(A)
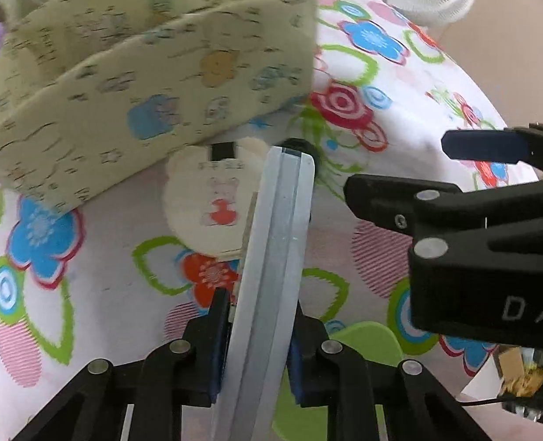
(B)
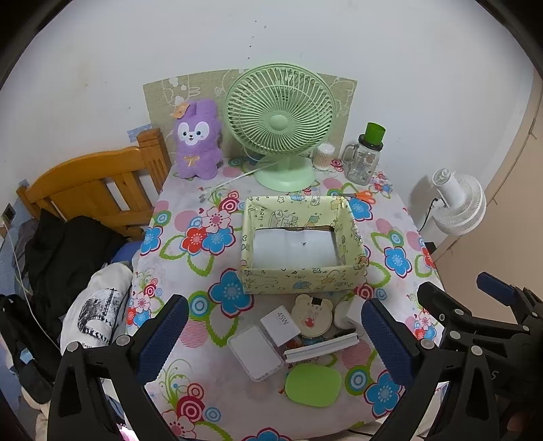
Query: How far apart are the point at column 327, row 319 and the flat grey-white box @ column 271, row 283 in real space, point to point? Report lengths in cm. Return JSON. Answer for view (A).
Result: {"result_cm": 8.5}
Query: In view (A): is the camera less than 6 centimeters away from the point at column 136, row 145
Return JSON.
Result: {"result": false}
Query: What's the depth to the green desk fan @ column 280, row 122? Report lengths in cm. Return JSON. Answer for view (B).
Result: {"result_cm": 33.6}
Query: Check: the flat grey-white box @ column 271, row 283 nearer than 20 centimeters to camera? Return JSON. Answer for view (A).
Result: {"result": true}
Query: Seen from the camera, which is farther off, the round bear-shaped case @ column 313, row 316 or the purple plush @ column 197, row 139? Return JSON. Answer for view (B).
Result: {"result": "purple plush"}
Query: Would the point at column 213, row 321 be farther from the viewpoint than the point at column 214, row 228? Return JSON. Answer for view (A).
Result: {"result": false}
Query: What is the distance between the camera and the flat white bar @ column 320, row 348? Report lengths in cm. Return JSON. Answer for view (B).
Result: {"result_cm": 27.7}
